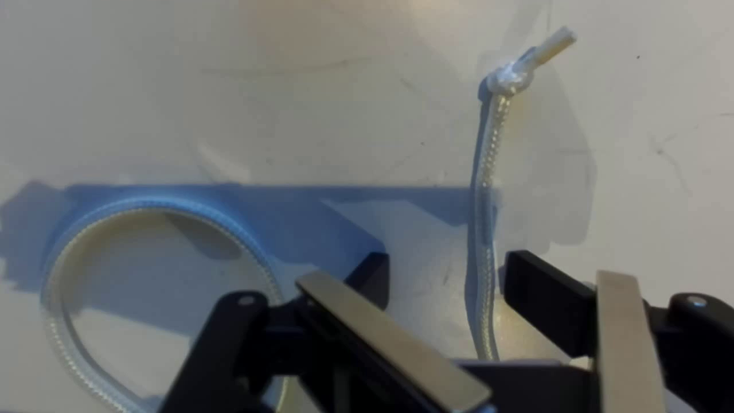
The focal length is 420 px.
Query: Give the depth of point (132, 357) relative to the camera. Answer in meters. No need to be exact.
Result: 0.16 m
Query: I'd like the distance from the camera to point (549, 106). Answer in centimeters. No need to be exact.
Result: 14 cm
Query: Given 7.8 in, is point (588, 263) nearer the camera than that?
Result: yep
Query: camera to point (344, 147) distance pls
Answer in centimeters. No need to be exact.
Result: 14 cm
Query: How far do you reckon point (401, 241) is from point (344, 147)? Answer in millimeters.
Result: 39 mm
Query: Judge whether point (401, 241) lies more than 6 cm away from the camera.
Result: yep
